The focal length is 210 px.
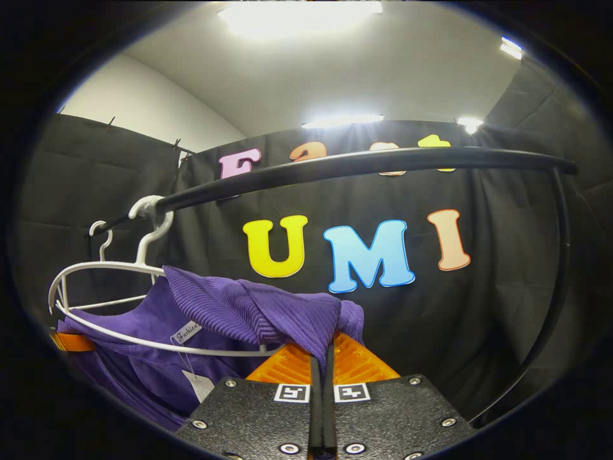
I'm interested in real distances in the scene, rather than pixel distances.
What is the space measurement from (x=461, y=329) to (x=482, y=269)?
35.6cm

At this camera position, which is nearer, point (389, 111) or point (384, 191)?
point (384, 191)

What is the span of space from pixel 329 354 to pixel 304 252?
0.842 m

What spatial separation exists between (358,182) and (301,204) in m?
0.301

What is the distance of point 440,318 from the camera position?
0.721 meters

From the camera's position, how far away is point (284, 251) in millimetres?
966

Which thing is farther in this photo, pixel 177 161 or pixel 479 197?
pixel 177 161

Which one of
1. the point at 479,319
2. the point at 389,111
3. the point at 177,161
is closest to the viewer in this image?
the point at 479,319

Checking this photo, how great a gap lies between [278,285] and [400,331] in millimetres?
623

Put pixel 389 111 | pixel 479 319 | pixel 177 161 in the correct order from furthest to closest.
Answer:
pixel 389 111, pixel 177 161, pixel 479 319

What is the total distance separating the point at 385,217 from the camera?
876 mm

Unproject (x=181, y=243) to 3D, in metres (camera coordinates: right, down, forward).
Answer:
(-0.700, 0.081, 0.991)

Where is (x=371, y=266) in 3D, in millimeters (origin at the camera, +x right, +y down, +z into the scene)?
(281, 177, 838)

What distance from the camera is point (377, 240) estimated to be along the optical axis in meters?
0.861

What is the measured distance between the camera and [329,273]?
887 mm

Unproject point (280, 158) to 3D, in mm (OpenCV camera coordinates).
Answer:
(-150, -446, 1057)

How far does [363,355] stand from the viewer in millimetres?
90

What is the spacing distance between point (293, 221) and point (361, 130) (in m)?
0.700

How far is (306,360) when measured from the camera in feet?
0.300

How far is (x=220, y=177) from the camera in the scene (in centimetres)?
110.0

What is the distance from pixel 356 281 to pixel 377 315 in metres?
0.203

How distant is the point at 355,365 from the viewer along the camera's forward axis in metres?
0.081
